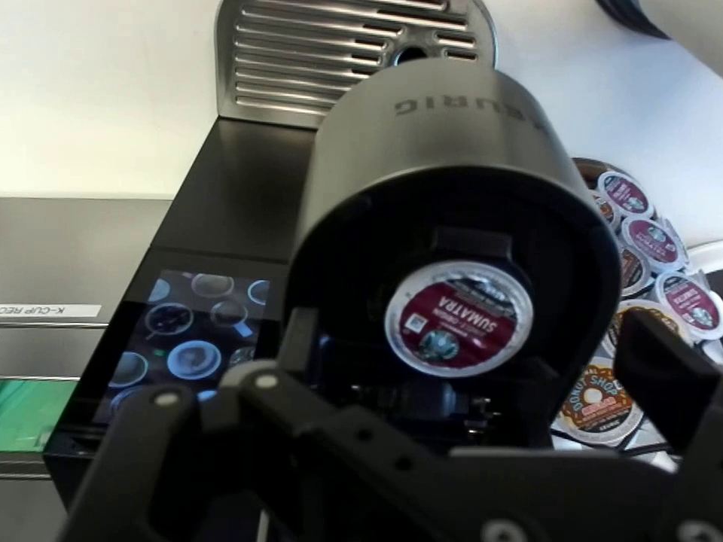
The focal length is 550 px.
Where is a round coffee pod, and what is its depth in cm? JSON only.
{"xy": [459, 320], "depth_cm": 18.8}
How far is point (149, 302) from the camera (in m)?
0.266
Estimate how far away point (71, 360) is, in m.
0.364
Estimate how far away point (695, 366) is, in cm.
12.5
